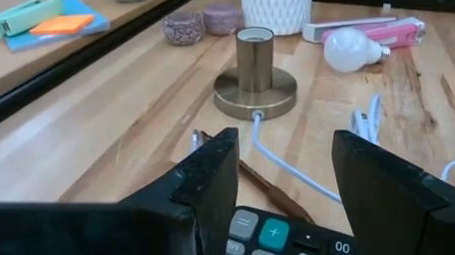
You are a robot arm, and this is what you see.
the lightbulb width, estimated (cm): 6
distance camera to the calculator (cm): 21
